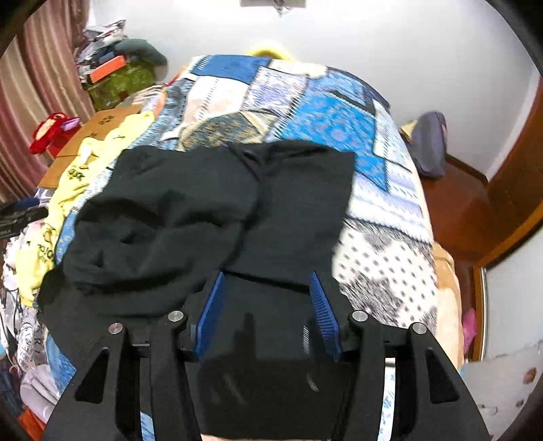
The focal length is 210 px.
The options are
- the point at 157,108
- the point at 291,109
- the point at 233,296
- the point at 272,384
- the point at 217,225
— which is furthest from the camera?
the point at 157,108

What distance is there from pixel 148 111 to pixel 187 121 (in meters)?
0.156

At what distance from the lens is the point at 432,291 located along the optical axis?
223mm

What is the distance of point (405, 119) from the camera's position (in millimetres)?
1118

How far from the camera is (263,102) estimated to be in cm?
52.4

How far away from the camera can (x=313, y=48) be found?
944 mm

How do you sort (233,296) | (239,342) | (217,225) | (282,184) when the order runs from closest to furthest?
(239,342) < (233,296) < (217,225) < (282,184)

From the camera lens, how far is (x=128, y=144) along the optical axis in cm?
47.0

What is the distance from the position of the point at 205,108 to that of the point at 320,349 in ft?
1.992

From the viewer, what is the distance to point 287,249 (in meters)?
0.238

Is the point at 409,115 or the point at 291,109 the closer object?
the point at 291,109

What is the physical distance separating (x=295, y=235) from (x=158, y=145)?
45.0 centimetres

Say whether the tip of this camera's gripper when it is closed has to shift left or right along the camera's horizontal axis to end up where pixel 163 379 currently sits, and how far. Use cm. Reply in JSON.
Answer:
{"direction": "left", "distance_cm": 3.0}

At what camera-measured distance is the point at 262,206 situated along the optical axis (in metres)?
0.273

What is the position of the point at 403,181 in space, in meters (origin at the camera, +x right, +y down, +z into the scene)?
(0.315, -0.095, 0.393)

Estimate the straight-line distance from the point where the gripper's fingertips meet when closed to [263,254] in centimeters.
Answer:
10.2

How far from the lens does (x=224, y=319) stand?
0.180 meters

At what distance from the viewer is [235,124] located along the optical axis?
0.398 meters

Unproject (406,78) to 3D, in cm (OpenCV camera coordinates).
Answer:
(91.5, -94.1, 86.9)

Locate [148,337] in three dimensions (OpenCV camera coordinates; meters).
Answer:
(-0.044, 0.043, 0.062)

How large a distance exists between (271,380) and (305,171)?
0.282 metres

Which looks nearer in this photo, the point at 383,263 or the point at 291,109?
the point at 383,263

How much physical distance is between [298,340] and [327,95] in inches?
21.22

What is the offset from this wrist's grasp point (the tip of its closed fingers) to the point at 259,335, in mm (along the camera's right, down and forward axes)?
(-6, 65, 43)

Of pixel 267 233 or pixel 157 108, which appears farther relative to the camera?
pixel 157 108

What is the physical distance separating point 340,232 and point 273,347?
6.48 inches

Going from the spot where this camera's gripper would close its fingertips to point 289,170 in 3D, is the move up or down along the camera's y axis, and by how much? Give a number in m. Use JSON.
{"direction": "up", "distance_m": 0.120}
